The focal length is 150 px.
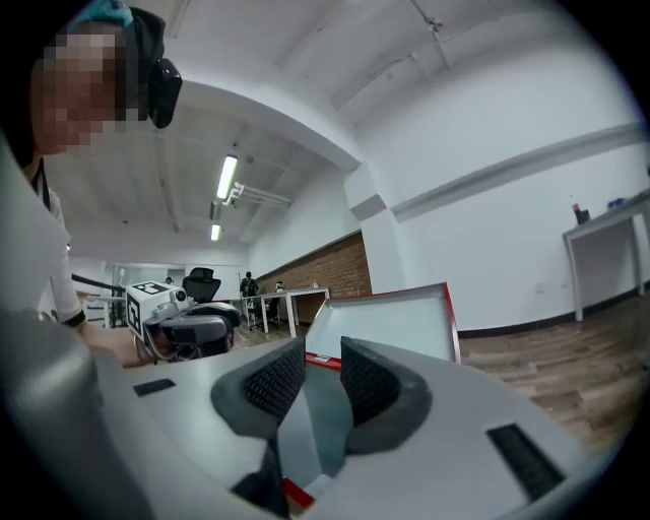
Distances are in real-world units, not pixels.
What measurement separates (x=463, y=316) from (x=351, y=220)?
1717 millimetres

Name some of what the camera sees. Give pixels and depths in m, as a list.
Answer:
- lid (391, 325): 0.312 m

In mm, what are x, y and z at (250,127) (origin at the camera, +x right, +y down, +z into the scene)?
(-1210, -2225, 1898)

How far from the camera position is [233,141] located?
2080 millimetres

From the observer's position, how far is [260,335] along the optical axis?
252.5 cm

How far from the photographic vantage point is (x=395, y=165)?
1519 mm

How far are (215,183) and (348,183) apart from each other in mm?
3164

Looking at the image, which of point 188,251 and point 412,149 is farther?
point 188,251

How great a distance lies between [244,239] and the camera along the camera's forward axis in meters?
5.654

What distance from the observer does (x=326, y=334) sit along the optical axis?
39.0 centimetres

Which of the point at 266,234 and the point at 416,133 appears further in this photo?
the point at 266,234

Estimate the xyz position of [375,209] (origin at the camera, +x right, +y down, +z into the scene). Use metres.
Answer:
(0.587, -0.615, 1.675)

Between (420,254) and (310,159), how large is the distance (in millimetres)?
2543

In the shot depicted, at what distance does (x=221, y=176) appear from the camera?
2.266m

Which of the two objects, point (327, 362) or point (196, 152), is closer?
point (327, 362)

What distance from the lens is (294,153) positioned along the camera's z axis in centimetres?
251.8

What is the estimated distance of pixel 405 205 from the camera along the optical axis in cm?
153.9

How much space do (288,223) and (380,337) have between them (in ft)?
11.234
